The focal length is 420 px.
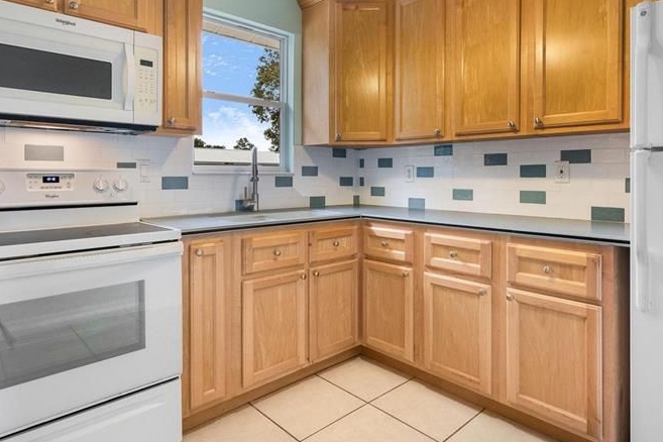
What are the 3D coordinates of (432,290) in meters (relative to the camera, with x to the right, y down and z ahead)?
(0.55, 0.36, 2.32)

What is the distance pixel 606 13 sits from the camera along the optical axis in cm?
178

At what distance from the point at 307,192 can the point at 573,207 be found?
5.78 feet

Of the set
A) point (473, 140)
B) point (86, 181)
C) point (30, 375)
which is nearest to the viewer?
point (30, 375)

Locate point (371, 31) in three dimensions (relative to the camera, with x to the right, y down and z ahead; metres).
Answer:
(0.28, -1.31, 2.74)

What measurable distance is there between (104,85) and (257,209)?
1225 mm

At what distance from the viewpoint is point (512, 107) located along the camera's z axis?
2.17 meters

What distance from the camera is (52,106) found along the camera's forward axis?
1739 mm

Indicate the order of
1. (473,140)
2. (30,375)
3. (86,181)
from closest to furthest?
(30,375) → (86,181) → (473,140)

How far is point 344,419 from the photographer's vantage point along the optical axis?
2.15 meters

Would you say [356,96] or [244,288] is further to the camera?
[356,96]

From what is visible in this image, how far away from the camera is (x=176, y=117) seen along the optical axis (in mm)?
2158

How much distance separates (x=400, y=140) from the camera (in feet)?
9.03

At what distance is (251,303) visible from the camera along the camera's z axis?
2.23 m

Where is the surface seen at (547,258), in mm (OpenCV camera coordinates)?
(949, 156, 1833)

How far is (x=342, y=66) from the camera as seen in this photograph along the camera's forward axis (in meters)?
2.82

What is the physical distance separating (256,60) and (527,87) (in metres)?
1.84

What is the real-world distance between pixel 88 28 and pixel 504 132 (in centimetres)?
209

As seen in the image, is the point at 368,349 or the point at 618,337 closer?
the point at 618,337

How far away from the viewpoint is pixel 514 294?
1.96 meters

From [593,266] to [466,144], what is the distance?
1.28m

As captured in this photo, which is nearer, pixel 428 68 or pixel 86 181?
pixel 86 181

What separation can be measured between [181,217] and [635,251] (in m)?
2.20
